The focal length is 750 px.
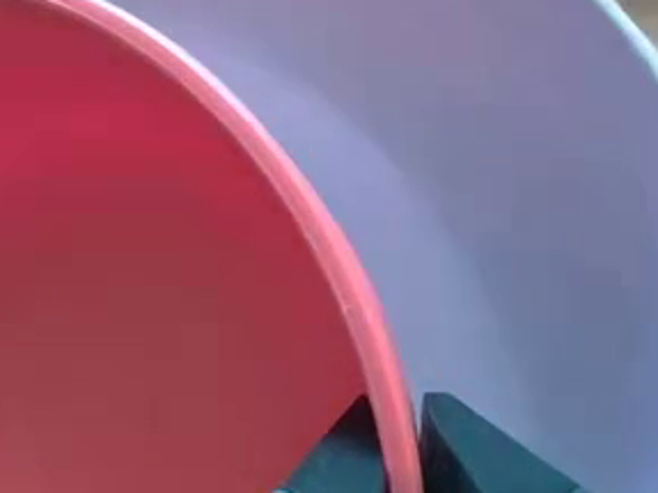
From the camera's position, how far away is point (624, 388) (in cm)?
15.2

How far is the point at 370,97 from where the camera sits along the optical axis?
0.558ft

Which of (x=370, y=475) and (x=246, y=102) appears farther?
(x=246, y=102)

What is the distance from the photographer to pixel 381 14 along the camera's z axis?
16.2cm

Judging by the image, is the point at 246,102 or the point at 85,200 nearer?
the point at 85,200

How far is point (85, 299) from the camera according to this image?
136mm

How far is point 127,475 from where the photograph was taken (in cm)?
13.7

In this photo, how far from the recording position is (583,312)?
158 mm

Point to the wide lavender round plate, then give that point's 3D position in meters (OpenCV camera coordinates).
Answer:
(601,228), at (0.056, -0.004, 0.152)

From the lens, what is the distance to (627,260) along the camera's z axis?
0.149m

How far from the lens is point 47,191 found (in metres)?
0.133

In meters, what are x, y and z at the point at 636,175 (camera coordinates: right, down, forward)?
(0.060, -0.014, 0.144)

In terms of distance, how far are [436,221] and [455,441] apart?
0.295 ft

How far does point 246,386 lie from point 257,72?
0.080 meters

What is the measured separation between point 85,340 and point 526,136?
9.8 centimetres

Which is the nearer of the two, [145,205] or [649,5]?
[145,205]

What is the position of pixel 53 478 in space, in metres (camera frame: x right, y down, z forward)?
(-0.053, 0.044, 0.139)
